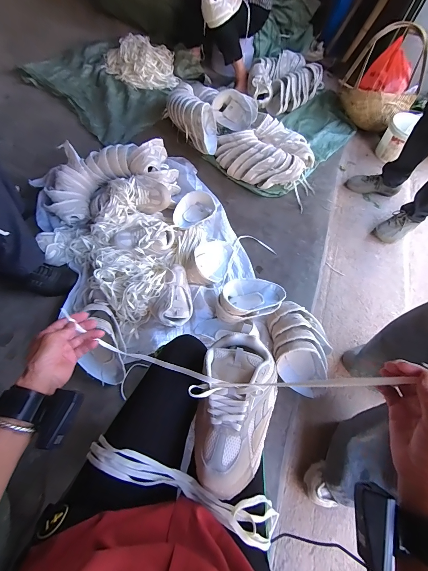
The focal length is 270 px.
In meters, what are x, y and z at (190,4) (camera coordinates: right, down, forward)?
(-0.153, -1.869, 1.791)

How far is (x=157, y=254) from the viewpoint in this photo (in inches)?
40.24

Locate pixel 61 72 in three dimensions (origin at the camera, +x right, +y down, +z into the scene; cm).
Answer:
(-104.9, -146.5, 184.7)

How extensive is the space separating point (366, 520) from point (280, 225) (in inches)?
42.52

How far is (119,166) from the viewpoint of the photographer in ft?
3.796

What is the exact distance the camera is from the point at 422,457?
0.919ft

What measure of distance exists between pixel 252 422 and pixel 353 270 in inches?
37.64

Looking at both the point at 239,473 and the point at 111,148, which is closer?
the point at 239,473

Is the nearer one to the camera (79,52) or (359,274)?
(359,274)

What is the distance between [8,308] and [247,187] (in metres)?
1.126

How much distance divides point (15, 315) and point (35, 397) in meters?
0.812

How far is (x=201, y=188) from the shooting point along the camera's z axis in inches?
49.78

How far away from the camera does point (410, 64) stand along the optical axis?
145.2 centimetres

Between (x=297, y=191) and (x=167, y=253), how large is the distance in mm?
724

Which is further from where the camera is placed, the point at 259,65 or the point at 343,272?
the point at 259,65

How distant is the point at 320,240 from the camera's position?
120.3cm

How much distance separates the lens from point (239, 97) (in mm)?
1291

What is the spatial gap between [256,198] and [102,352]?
3.099 ft

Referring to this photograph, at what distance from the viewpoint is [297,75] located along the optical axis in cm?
159.4

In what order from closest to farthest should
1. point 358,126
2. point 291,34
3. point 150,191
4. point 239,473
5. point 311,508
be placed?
point 239,473
point 311,508
point 150,191
point 358,126
point 291,34

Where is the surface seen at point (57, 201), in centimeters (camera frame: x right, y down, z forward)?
(-63.5, -34.1, 108.9)

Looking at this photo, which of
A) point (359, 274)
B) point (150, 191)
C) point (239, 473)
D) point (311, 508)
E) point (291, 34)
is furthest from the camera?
point (291, 34)

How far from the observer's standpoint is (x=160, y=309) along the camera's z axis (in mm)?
885
